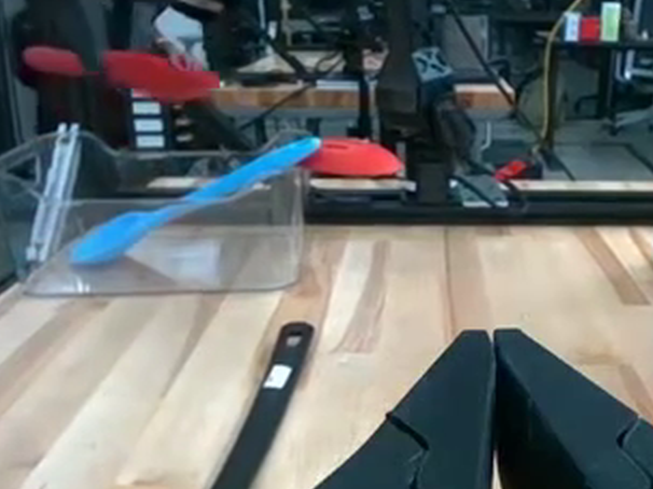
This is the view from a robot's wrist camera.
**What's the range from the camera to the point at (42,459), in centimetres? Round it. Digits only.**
41

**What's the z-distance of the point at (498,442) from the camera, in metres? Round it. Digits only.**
0.09

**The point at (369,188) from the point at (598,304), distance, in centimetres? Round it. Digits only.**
34

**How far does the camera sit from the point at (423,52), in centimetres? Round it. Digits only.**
69

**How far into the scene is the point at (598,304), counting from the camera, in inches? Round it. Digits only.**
21

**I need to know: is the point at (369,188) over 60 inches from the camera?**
No

